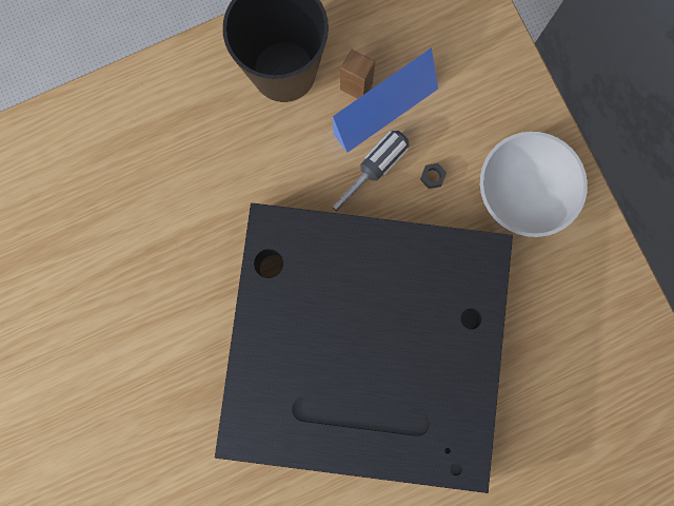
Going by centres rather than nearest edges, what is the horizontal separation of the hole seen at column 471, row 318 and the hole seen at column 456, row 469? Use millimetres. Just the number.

117

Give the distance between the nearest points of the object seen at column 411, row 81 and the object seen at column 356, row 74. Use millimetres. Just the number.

9

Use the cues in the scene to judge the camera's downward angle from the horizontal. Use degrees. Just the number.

83

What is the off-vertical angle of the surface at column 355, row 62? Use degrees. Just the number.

90

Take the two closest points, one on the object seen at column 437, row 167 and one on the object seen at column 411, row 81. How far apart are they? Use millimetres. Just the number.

51

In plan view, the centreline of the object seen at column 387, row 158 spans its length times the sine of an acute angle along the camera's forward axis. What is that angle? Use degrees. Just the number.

47

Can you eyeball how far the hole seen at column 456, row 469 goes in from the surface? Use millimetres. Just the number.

4

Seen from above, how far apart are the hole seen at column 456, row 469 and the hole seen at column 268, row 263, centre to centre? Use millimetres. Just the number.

218

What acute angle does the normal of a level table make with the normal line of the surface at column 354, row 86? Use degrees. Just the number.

90

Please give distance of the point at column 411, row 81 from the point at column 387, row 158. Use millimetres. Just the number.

69

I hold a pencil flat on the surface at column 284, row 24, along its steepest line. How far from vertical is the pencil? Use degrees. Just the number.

8

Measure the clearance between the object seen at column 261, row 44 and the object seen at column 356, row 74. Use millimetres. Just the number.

17

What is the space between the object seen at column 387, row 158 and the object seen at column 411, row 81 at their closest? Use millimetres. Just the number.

12

